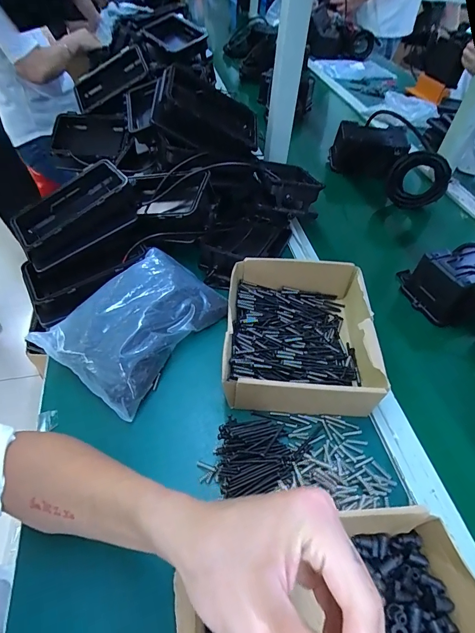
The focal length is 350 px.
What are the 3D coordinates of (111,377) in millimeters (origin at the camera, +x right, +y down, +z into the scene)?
(-150, 72, 421)

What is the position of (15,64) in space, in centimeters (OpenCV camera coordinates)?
(-75.3, -85.7, 119.9)

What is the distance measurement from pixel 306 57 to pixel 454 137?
2.692 ft

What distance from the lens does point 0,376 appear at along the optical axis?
1291 millimetres

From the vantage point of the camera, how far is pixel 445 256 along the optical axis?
0.540 metres

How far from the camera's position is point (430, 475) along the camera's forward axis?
0.395m

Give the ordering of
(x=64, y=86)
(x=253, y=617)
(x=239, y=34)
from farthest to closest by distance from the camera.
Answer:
(x=239, y=34) → (x=64, y=86) → (x=253, y=617)

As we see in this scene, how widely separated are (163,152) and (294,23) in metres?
0.287

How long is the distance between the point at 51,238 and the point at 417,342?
24.57 inches

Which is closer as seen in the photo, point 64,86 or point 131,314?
point 131,314

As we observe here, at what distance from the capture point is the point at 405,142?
802 millimetres

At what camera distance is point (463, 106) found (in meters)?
0.750

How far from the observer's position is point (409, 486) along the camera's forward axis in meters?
0.389

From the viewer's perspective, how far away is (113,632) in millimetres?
318

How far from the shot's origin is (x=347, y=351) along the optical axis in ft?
1.611

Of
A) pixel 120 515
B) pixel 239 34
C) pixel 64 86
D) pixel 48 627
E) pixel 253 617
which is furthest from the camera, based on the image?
pixel 239 34

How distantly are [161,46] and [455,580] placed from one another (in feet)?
3.335

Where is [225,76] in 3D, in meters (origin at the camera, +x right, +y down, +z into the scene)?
(-0.052, -1.037, 1.527)

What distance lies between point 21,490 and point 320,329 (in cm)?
39.0

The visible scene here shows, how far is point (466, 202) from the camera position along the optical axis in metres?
0.792

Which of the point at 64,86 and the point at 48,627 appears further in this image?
the point at 64,86

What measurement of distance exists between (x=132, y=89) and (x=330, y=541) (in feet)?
2.802

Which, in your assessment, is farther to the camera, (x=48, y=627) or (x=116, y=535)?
(x=48, y=627)
